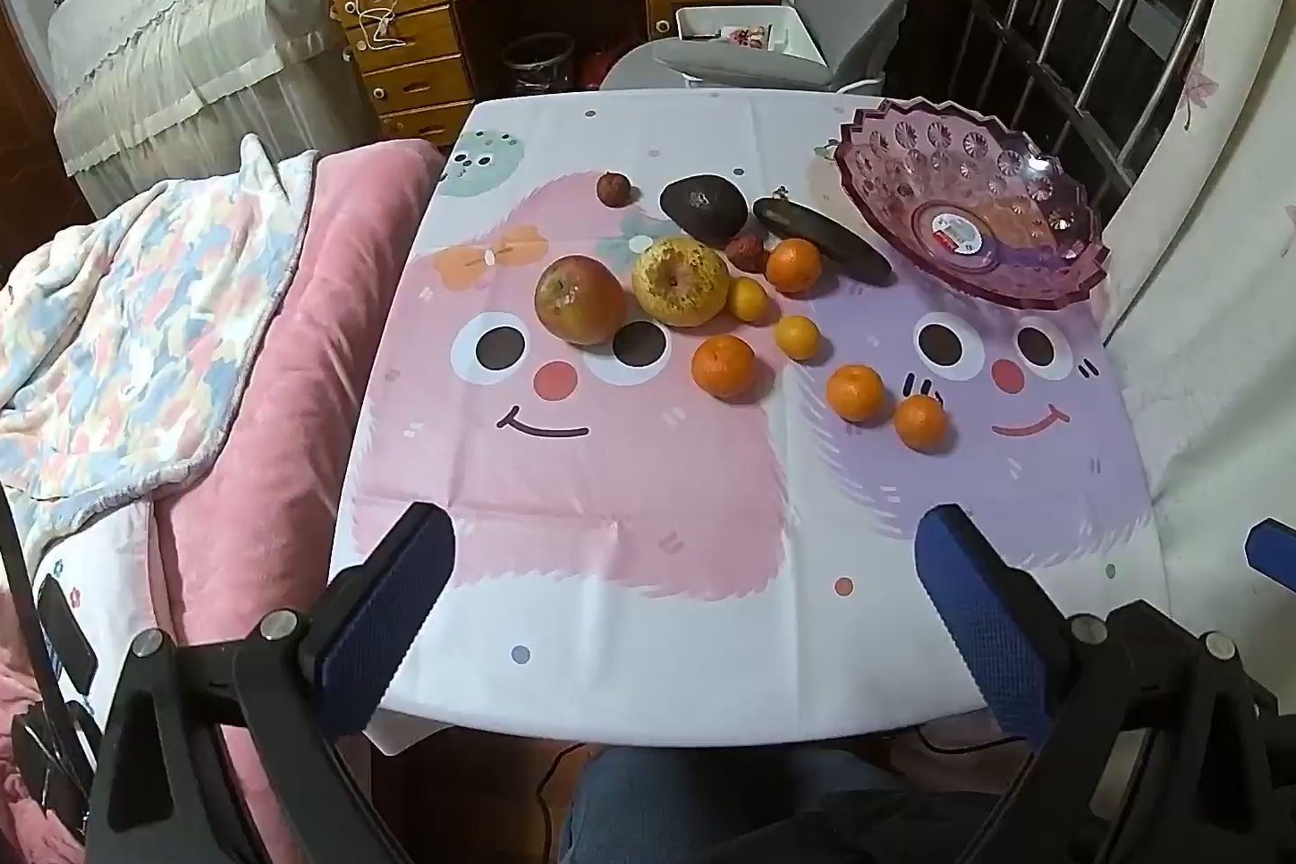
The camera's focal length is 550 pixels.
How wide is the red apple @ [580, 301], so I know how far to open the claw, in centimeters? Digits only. 6.7
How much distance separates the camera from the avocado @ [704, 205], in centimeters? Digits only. 44.5
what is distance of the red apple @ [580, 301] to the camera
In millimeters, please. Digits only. 388
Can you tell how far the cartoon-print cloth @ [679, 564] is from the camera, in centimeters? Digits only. 33.9
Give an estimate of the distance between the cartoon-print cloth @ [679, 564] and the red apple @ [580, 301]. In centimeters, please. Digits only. 19.4
